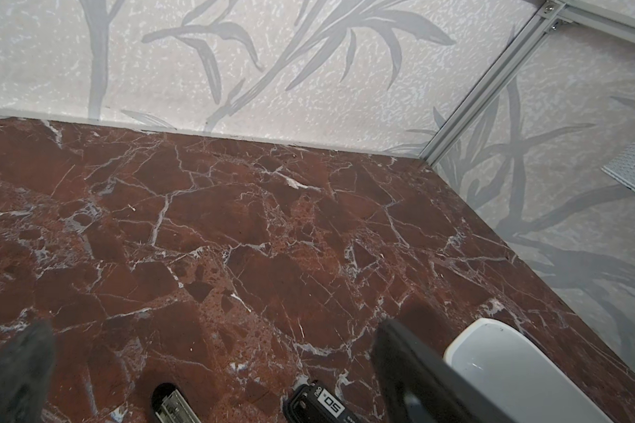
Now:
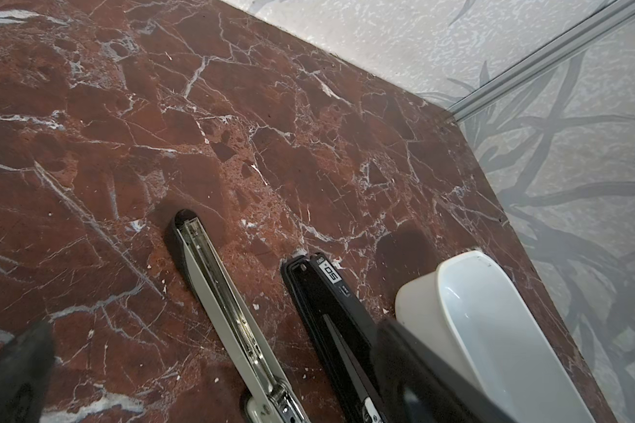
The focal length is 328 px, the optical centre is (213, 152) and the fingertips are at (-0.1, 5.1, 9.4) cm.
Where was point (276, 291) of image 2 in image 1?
out of view
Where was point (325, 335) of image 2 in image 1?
out of view
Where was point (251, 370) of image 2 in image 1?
out of view
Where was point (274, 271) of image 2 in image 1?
[276, 416]
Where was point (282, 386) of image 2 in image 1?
out of view
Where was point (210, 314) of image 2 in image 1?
out of view
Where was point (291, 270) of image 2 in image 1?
[293, 410]
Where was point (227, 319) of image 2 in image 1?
out of view
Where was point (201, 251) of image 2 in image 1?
out of view
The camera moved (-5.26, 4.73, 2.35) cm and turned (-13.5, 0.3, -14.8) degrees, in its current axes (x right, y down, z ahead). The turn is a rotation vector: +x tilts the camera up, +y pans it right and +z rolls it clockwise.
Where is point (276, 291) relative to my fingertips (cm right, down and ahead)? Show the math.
Same point in image 1: out of view, so can't triangulate
Estimated depth ≈ 30.7 cm
Right of the camera ≈ 5.9 cm
Down from the camera ≈ 12.2 cm
From the fingertips = (right, down, depth) − fingertips = (5.9, 12.2, 30.7) − (-0.1, 5.1, 9.4) = (6.0, 7.1, 21.3) cm
Between the fingers? no
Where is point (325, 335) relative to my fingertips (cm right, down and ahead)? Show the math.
Same point in image 1: out of view, so can't triangulate
Estimated depth ≈ 29.6 cm
Right of the camera ≈ 10.1 cm
Down from the camera ≈ 15.5 cm
From the fingertips = (right, down, depth) − fingertips = (10.1, 15.5, 29.6) − (-0.1, 5.1, 9.4) = (10.2, 10.4, 20.2) cm
Between the fingers? no
